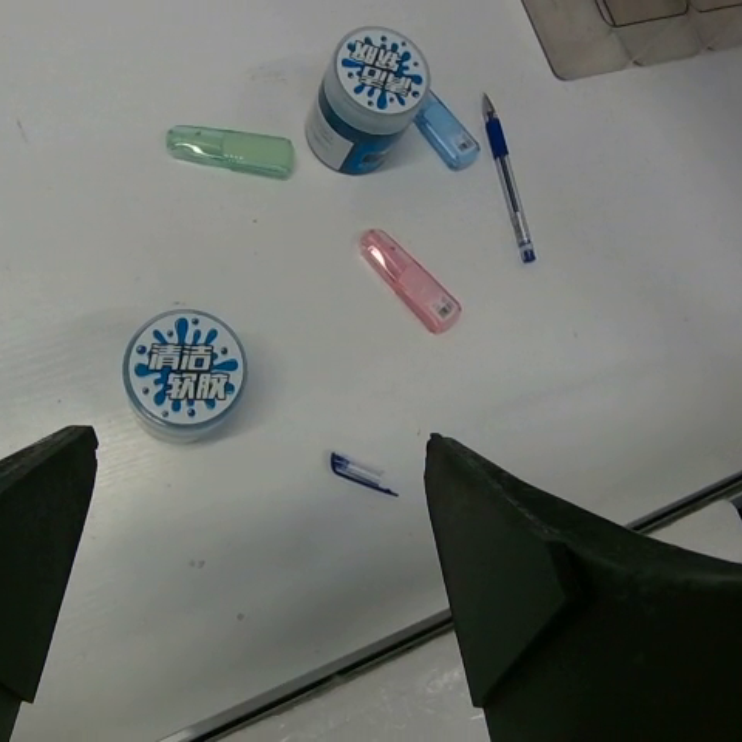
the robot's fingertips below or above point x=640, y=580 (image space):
Above
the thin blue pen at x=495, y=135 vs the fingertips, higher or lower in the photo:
Higher
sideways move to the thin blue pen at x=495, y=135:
Right: 16.4 cm
